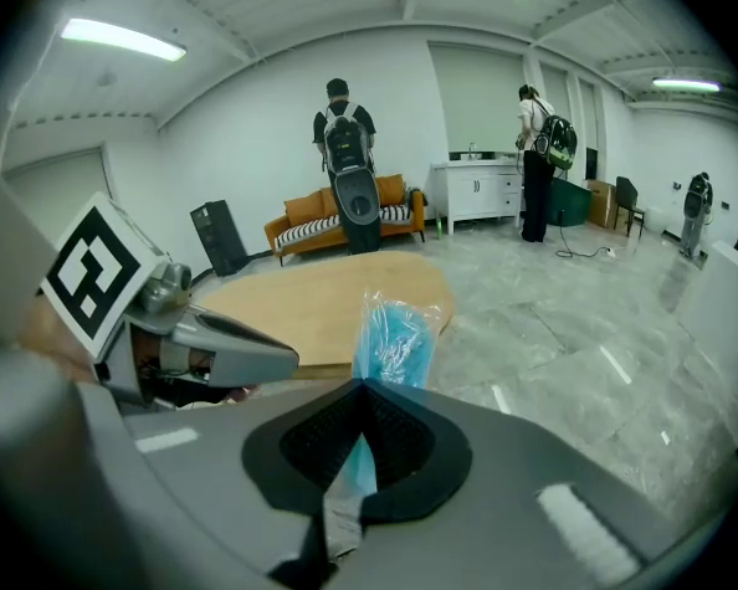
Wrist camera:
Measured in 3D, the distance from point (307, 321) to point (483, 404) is 657 millimetres.
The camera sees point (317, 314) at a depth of 441 millimetres.
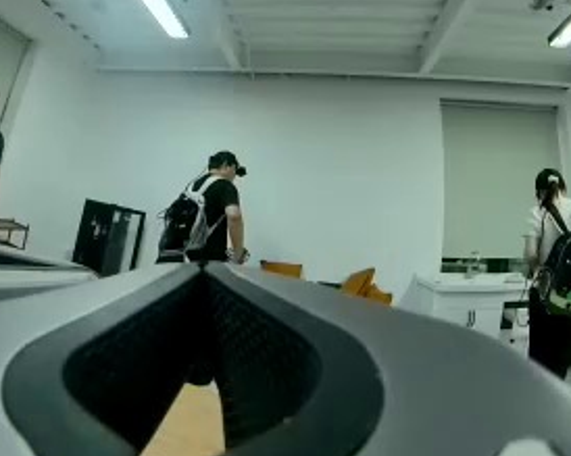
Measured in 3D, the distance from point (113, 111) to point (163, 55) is 931 millimetres.
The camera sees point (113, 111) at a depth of 3183 millimetres.
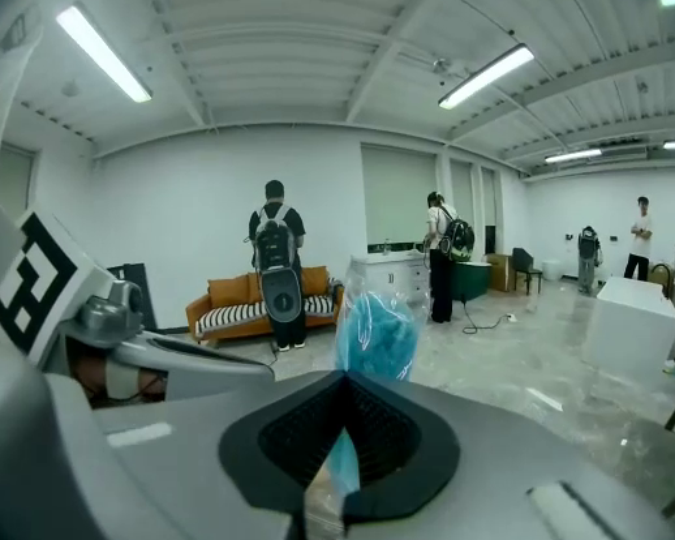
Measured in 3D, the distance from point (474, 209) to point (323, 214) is 3047 millimetres.
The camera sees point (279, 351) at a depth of 1841 millimetres.
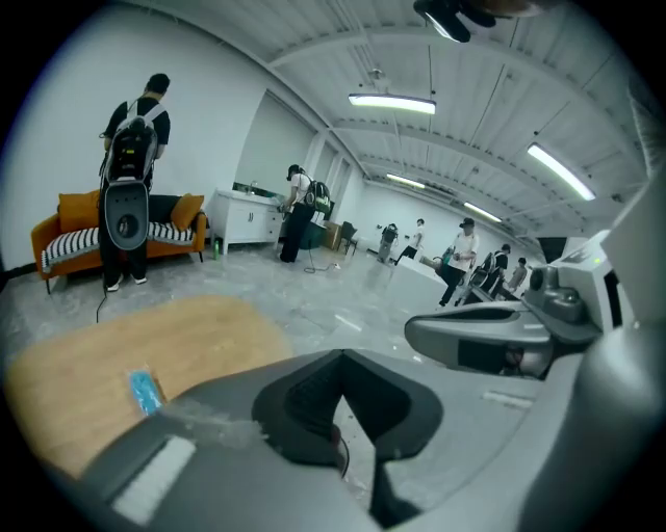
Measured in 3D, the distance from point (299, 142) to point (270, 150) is 740 millimetres.
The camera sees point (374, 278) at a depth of 2898 millimetres.
